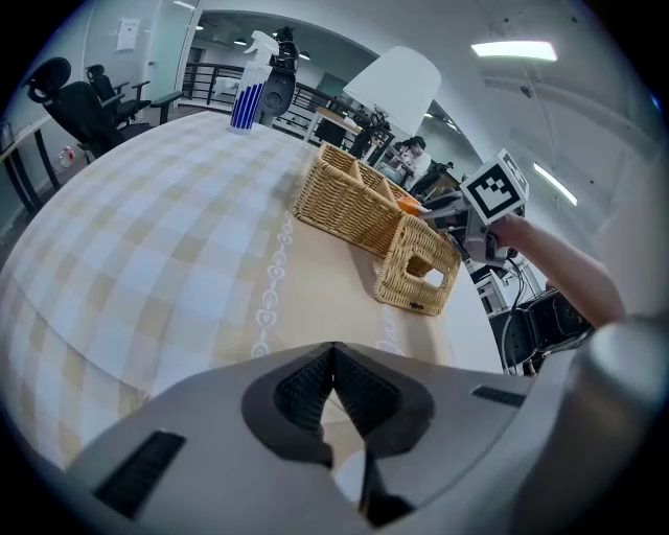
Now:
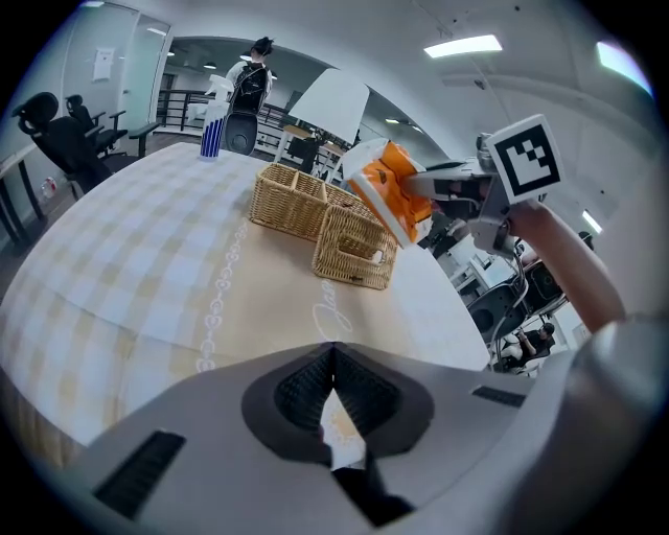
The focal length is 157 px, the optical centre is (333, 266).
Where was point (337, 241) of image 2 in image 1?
[406, 261]
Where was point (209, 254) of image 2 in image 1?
[244, 266]
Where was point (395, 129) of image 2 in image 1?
[428, 123]
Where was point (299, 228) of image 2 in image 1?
[357, 234]
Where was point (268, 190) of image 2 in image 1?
[330, 182]
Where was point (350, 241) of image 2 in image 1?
[419, 262]
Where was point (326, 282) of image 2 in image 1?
[386, 309]
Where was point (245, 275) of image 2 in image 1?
[295, 301]
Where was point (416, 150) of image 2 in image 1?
[449, 149]
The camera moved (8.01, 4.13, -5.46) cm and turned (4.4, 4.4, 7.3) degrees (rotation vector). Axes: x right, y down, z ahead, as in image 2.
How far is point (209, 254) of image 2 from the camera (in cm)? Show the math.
Match in image 1: (244, 266)
Lens distortion: too large to triangulate
Depth ~ 19.6 cm
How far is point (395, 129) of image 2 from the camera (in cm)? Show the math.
Match in image 1: (428, 123)
Lens distortion: too large to triangulate
Depth ~ 357.5 cm
